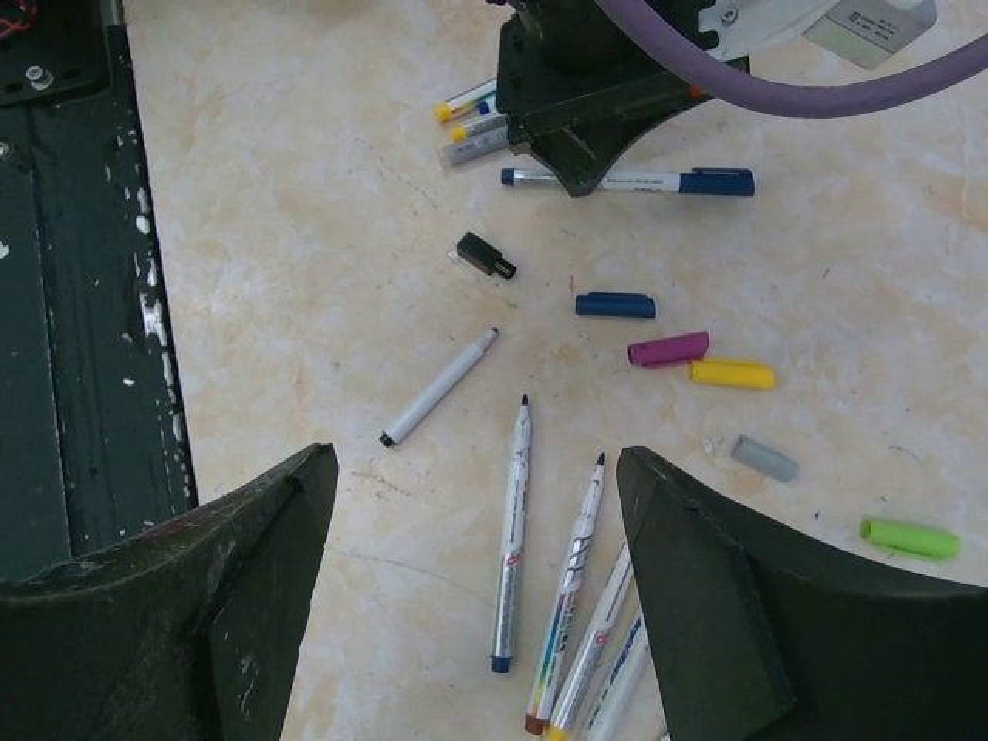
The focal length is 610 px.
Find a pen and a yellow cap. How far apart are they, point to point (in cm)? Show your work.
Pen: at (457, 369), depth ~ 32.0 cm
Yellow cap: at (743, 374), depth ~ 31.1 cm
Offset in the image plane ~ 14.8 cm
Depth offset = 32.0 - 31.1 = 0.9 cm
Total distance = sqrt(offset in the image plane**2 + depth offset**2) = sqrt(14.8**2 + 0.9**2) = 14.8 cm
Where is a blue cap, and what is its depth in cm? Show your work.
Position in the image: (707, 181)
Edges: (681, 182), (754, 182)
Apparent size = 754 - 681 = 73 px
Real size ~ 4.0 cm
Depth = focal length * real size / apparent size = 610 * 4.0 / 73 = 33.4 cm
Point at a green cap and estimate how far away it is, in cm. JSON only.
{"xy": [920, 541], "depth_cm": 29.0}
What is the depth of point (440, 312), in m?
0.335
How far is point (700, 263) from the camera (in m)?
0.337
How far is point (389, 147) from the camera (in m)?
0.360
